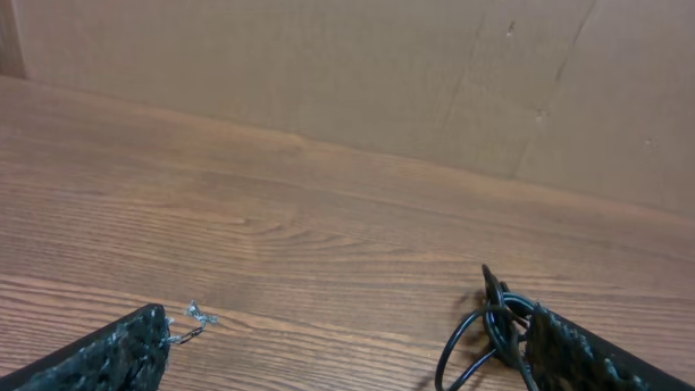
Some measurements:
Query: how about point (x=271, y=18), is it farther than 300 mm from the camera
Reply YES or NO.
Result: YES
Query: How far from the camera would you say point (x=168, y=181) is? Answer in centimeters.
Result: 43.0 cm
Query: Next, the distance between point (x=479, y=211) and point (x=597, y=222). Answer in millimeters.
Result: 210 mm
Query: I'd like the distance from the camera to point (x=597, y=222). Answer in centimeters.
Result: 56.4 cm
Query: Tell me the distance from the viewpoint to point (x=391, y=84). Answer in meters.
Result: 0.577 m
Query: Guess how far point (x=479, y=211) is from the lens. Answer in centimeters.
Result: 51.6 cm
